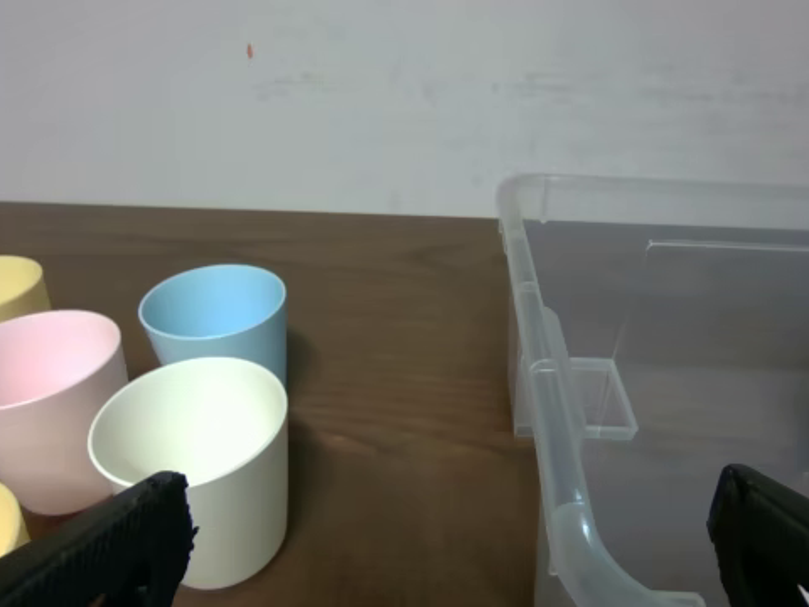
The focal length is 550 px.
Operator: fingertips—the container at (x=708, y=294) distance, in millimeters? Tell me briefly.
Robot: About 318 millimeters straight-line.
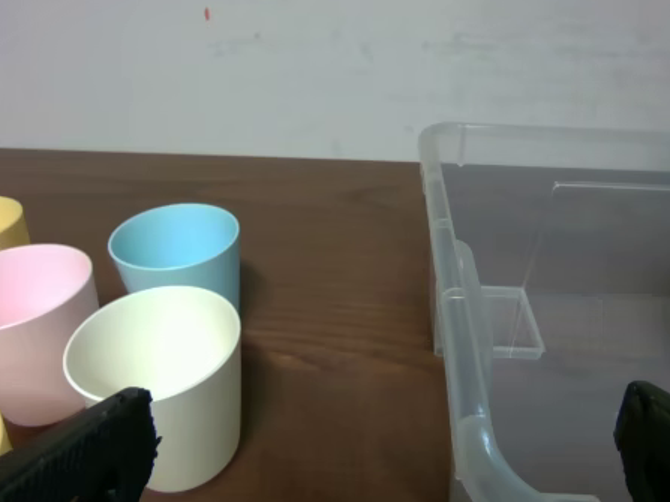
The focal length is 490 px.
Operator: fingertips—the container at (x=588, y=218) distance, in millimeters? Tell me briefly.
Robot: About 302 millimeters straight-line.
